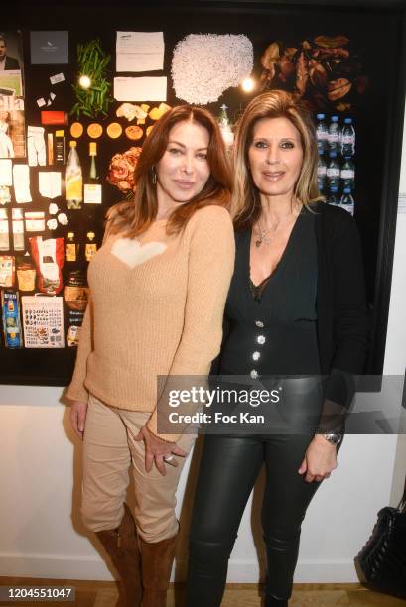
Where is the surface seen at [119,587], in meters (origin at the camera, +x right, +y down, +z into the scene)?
(-0.34, 1.15, 2.00)

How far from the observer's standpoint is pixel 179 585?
2020 mm

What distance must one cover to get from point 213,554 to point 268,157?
1.17m

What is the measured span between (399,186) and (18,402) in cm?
164

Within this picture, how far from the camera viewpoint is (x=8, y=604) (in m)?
1.87

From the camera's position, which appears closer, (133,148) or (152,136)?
(152,136)

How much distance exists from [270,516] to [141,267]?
2.80ft

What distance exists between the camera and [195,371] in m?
1.32

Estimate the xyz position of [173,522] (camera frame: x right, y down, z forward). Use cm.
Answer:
(-9, 69, 155)

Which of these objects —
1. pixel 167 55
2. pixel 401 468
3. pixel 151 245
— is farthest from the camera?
pixel 401 468

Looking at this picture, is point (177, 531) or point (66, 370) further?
point (66, 370)

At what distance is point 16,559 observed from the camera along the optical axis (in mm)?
2031

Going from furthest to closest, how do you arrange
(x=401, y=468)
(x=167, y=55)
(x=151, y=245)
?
(x=401, y=468)
(x=167, y=55)
(x=151, y=245)

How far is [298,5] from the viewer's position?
161 cm

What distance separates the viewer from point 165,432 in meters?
1.35

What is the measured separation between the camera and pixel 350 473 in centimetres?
200

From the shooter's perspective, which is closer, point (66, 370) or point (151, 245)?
point (151, 245)

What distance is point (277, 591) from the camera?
5.20ft

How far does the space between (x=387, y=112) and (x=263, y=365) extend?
3.17ft

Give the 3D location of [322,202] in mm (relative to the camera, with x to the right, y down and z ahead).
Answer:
(354, -299, 1465)

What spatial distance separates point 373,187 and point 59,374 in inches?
52.1

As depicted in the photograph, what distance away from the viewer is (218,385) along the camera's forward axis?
1.51 m

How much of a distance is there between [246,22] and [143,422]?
132 cm
